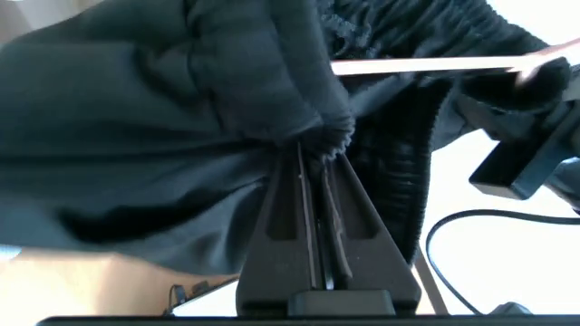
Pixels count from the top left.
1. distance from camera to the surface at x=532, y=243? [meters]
About 1.031 meters
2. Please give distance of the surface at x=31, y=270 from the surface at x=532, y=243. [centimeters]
About 168.7 centimeters
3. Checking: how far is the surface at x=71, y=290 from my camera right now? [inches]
About 36.2 inches
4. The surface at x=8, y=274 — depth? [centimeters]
About 87.8 centimeters
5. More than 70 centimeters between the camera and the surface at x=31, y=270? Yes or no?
Yes
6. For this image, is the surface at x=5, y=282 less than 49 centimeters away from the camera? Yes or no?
No
